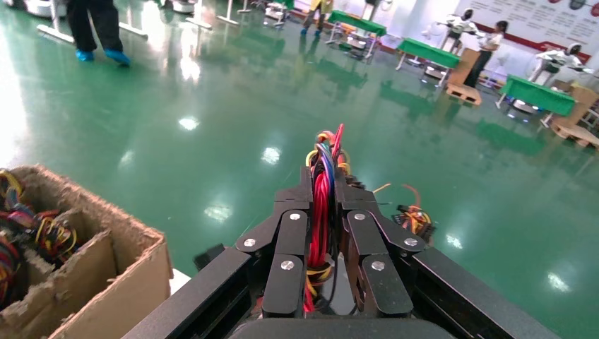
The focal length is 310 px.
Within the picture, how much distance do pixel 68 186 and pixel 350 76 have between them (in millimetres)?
4285

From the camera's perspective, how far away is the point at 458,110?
4471 mm

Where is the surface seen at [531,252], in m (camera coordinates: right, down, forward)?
(1.726, 0.597, 2.289)

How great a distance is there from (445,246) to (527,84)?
465.5 cm

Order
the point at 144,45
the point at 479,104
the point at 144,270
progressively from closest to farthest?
the point at 144,270
the point at 144,45
the point at 479,104

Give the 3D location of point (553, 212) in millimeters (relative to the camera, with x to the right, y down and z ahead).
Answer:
(2319, 362, 2808)

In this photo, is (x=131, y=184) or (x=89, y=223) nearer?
(x=89, y=223)

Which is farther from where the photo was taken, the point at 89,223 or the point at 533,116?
the point at 533,116

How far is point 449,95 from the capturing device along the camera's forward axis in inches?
196.54

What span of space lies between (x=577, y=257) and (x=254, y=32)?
15.052ft

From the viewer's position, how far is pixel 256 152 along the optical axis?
2.19 m

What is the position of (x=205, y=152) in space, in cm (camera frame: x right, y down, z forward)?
(-63.8, -13.8, 204.5)

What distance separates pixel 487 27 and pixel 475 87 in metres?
1.37

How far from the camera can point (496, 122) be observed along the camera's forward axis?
455.3 cm

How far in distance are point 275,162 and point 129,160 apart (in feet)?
2.94

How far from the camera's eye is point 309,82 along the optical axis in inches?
143.74

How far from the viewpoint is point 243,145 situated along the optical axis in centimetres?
221.7

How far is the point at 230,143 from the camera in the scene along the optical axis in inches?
86.04

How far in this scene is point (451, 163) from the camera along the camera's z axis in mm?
3090

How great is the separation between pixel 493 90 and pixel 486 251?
5094 millimetres

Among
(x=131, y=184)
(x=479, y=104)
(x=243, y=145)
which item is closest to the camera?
(x=131, y=184)

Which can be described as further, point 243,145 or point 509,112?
point 509,112

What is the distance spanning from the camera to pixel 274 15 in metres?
5.79
